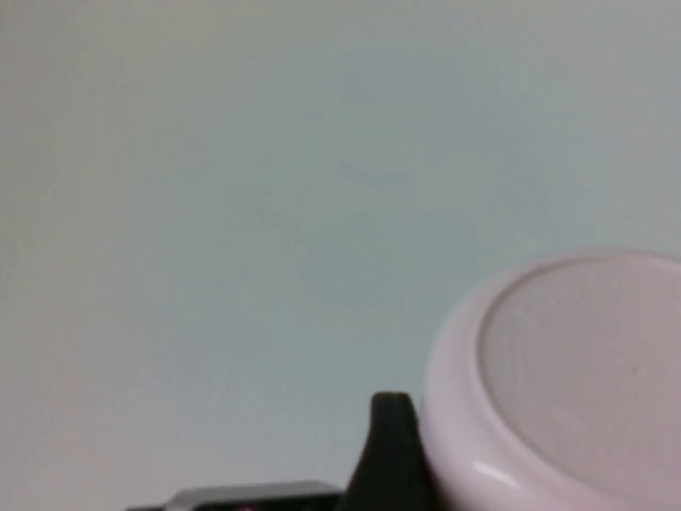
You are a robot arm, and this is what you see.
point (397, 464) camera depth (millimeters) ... 90
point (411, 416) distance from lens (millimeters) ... 103
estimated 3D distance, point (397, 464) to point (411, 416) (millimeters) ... 14
